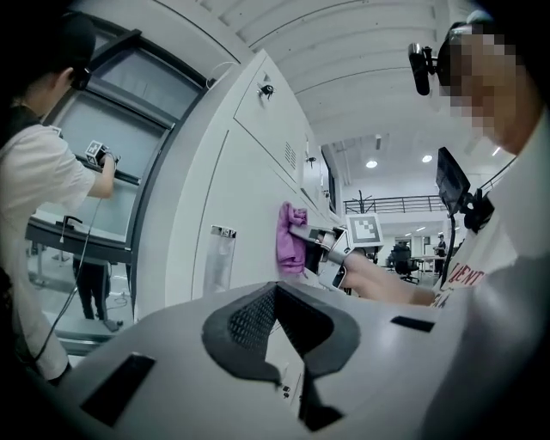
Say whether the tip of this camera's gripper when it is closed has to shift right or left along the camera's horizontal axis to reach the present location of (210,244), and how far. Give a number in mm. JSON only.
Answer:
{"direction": "left", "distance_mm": 89}

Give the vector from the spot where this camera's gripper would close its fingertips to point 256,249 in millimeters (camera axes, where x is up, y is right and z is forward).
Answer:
(-1, -42, 115)

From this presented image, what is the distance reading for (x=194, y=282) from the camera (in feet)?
0.415

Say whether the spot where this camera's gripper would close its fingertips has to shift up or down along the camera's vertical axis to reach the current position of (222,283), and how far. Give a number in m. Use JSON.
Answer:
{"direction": "down", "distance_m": 0.034}

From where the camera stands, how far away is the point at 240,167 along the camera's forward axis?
19.6 cm

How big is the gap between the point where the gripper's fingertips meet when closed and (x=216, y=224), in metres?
0.108

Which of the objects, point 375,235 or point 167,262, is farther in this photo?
point 375,235

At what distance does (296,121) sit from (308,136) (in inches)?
5.47

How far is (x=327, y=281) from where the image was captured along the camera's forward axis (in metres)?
0.220

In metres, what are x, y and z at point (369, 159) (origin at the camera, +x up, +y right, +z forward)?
(2.842, 4.433, 5.057)

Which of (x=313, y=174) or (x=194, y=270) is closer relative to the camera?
(x=194, y=270)

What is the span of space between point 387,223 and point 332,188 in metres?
3.674

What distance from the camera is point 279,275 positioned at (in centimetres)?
29.1

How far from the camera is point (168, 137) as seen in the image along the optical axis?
0.608 meters

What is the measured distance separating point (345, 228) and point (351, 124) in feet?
6.235

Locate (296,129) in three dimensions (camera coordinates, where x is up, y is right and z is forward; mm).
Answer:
(336, 76, 425)

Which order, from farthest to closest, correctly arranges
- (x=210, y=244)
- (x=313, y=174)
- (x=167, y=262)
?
(x=313, y=174)
(x=210, y=244)
(x=167, y=262)

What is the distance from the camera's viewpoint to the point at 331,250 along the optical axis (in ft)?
0.717

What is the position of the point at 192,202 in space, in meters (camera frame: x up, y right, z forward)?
(0.019, -0.094, 0.131)

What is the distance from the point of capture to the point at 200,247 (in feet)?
0.452

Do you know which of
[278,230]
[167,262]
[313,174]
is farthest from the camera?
[313,174]

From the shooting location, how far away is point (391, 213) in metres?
5.537

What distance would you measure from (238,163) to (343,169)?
7166 millimetres

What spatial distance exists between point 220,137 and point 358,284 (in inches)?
13.44

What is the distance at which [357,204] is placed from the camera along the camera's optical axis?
6.372 meters

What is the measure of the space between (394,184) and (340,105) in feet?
22.941
